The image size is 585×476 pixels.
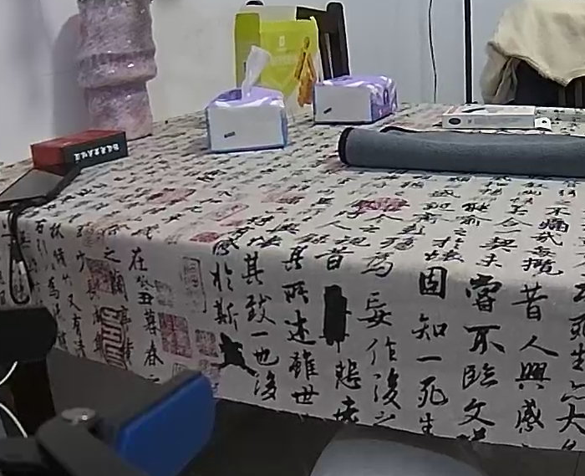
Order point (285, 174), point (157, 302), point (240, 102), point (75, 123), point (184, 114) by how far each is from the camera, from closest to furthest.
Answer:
point (157, 302) → point (285, 174) → point (240, 102) → point (75, 123) → point (184, 114)

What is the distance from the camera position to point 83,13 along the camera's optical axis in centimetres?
91.9

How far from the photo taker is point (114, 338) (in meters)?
0.54

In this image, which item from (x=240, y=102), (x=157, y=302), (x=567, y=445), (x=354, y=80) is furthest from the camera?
(x=354, y=80)

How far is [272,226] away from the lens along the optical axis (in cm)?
47.8

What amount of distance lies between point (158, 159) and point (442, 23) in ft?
5.29

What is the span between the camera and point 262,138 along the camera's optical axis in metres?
0.79

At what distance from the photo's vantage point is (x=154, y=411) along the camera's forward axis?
111 mm

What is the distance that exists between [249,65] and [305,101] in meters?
0.29

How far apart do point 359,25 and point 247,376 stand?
159.7 cm

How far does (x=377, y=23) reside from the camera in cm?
193.5

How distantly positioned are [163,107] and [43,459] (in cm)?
118.4

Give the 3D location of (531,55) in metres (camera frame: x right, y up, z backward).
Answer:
(0.658, 0.518, -1.600)

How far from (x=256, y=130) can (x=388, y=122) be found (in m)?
0.25

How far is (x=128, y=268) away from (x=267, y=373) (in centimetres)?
14.8

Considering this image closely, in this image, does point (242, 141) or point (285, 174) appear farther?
point (242, 141)

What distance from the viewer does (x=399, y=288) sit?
0.38m

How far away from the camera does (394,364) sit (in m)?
0.39

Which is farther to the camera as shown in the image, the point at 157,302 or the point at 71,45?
the point at 71,45

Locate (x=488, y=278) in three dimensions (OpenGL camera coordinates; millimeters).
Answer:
(113, -24, -348)

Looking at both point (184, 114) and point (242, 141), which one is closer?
point (242, 141)

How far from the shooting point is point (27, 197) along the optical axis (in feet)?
2.03

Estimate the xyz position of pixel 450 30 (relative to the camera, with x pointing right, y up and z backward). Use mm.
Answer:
(547, 745, -2085)
